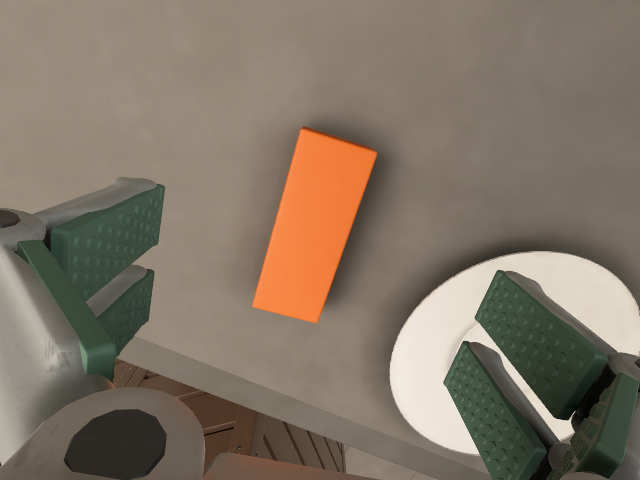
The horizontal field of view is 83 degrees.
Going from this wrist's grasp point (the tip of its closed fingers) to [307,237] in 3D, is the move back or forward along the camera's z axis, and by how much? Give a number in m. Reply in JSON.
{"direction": "forward", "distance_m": 0.116}

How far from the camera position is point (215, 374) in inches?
12.40

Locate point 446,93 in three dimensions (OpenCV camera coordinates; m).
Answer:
(0.082, -0.095, 0.237)

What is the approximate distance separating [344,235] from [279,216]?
45 millimetres

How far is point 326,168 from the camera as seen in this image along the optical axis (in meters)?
0.227

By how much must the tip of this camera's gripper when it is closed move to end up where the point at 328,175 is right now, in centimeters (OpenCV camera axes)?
(0.5, -6.0, 10.1)

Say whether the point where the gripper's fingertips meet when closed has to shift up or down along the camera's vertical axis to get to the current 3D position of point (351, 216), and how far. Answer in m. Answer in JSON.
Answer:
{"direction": "up", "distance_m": 0.034}

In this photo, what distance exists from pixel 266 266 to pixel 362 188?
8.4cm

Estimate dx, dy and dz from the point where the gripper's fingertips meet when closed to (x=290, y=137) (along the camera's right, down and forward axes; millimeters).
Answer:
(-20, -88, 118)

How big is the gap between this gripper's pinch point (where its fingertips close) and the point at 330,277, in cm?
12.7

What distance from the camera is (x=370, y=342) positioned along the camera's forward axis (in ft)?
1.001

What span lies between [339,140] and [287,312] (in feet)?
0.413

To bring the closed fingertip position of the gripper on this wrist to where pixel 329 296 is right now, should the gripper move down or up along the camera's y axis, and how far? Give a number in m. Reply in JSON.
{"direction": "down", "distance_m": 0.026}

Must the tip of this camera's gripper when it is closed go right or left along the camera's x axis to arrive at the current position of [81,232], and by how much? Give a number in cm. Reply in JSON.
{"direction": "left", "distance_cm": 4.9}

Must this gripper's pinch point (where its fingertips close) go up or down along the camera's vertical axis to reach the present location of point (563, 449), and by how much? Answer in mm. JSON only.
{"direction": "down", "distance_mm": 35}

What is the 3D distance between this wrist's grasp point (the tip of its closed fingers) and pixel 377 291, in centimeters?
16.8

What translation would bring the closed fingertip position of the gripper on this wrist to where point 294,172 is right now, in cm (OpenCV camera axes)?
(-1.6, -6.1, 10.0)

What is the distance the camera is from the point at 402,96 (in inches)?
9.34

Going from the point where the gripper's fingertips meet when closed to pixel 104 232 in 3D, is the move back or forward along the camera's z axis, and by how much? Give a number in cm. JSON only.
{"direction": "back", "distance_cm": 4.5}

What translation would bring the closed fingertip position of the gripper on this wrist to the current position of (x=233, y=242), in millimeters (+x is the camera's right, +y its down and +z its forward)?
(-64, -17, 144)
